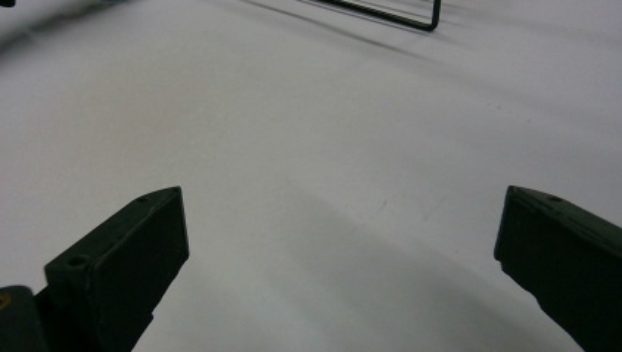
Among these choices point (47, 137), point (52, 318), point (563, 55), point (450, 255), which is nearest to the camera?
point (52, 318)

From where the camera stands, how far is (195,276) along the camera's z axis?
5.71 inches

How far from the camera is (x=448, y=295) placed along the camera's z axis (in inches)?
4.68

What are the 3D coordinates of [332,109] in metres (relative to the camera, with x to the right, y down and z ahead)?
(0.013, -0.039, 0.188)

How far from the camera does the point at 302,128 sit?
0.183 meters

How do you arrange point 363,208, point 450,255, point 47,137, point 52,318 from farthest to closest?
point 47,137 > point 363,208 > point 450,255 > point 52,318

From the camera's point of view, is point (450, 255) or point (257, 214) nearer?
point (450, 255)

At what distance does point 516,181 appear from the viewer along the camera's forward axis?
13.9cm

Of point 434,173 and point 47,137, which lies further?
point 47,137

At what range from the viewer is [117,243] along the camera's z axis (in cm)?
6.5

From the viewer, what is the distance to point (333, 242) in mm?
141

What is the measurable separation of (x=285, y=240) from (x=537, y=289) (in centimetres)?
9.6

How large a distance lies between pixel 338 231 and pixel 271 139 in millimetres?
71

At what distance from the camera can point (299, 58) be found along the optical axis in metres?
0.223

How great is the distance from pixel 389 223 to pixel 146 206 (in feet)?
0.320

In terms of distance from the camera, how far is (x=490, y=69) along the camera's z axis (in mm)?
180

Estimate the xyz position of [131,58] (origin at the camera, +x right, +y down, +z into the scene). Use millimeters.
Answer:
(-155, -102, 274)

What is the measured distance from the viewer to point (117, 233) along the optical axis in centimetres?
6.9

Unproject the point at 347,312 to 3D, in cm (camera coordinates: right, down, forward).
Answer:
(1.4, 5.3, 12.3)

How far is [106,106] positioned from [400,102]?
0.213 metres

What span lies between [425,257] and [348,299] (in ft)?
0.115

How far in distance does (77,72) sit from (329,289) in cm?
29.6

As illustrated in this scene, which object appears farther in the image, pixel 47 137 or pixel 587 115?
pixel 47 137
